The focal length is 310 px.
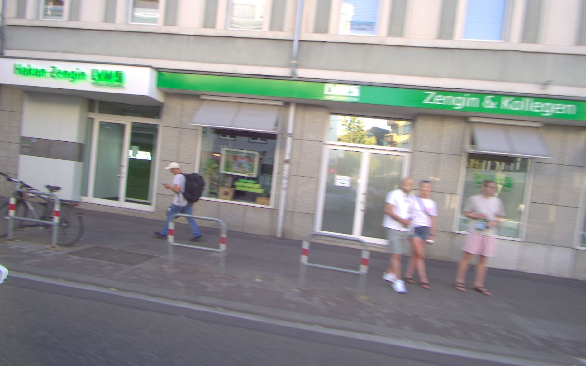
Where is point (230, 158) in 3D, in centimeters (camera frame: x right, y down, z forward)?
(-173, -64, 856)

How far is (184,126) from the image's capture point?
8.12 meters

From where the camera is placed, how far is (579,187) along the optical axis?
6.68 m

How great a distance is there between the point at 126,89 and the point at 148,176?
3.35m

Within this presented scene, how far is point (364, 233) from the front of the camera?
25.3ft

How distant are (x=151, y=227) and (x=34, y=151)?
479cm

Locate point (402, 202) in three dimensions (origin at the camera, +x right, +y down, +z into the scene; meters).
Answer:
(1.83, 0.30, 5.09)

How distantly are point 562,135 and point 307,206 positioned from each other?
5.85 m

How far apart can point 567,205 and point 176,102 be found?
9.55m

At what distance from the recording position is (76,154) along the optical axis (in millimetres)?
8790

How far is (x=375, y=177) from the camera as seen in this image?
7734 millimetres

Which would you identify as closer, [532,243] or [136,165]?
[532,243]

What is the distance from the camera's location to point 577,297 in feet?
17.5

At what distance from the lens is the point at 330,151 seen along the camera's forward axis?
7.87 metres

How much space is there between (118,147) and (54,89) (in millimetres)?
2438

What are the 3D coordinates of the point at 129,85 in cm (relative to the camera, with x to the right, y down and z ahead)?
(-401, -229, 765)

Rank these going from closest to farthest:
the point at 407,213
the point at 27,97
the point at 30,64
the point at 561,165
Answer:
the point at 407,213, the point at 561,165, the point at 30,64, the point at 27,97

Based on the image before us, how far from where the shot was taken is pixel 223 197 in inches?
318

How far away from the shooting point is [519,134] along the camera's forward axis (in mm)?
6630

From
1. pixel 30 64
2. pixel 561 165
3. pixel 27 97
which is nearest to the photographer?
pixel 561 165

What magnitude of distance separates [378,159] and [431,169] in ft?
4.17

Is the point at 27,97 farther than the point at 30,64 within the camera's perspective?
Yes

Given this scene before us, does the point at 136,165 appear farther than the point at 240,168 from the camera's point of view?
Yes
